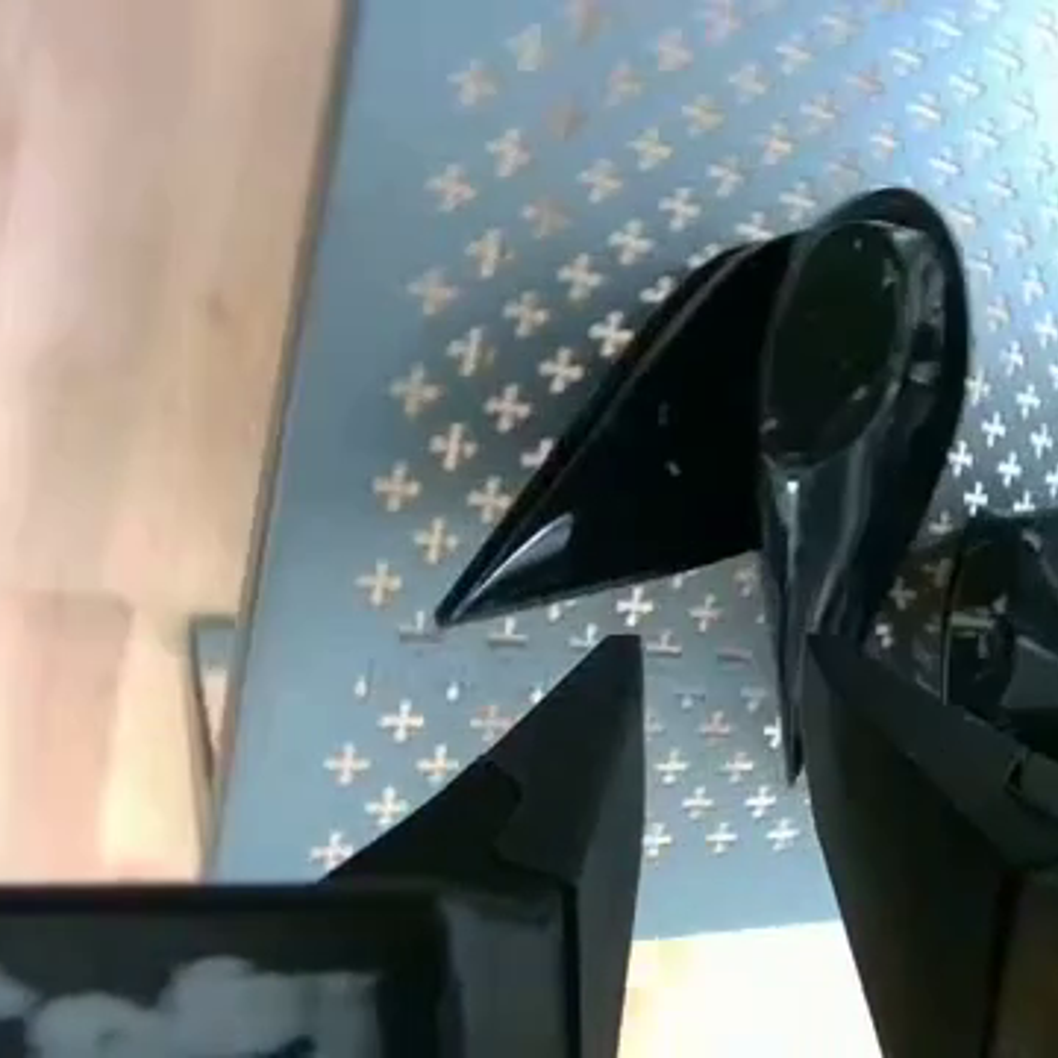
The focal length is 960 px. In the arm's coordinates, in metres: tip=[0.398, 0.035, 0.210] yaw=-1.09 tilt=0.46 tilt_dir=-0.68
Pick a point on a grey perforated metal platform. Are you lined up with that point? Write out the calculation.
Grey perforated metal platform: at (589, 136)
Going straight down, the gripper lands at: (608, 600)
Error right in the image ≈ 0.005 m
Error up in the image ≈ 0.072 m
Image right, in the arm's axes = (cos(yaw), sin(yaw)) = (cos(-1.09), sin(-1.09)) = (0.462, -0.887)
Image up, in the arm's axes = (-sin(yaw), cos(yaw)) = (0.887, 0.462)
Move = error right × image right + error up × image up = 0.005 × (0.462, -0.887) + 0.072 × (0.887, 0.462) = (0.066, 0.029) m
Target = tip + move = (0.398, 0.035) + (0.066, 0.029) = (0.464, 0.064) m
Length of the move = √(0.066² + 0.029²) = 0.072 m
Lined up (within 0.02 m)? 0.072 ≥ 0.02, so no
